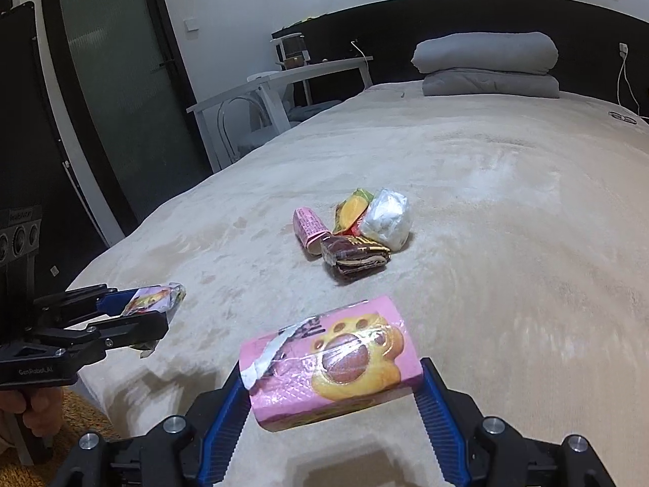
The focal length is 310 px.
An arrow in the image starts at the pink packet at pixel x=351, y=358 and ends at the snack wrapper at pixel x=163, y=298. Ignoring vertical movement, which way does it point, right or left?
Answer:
left
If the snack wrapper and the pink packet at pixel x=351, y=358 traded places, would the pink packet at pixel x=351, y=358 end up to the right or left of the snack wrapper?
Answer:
left
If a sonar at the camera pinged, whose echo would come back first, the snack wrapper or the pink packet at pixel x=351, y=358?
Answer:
the pink packet
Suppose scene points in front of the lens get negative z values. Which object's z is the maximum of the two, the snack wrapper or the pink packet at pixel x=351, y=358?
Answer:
the pink packet
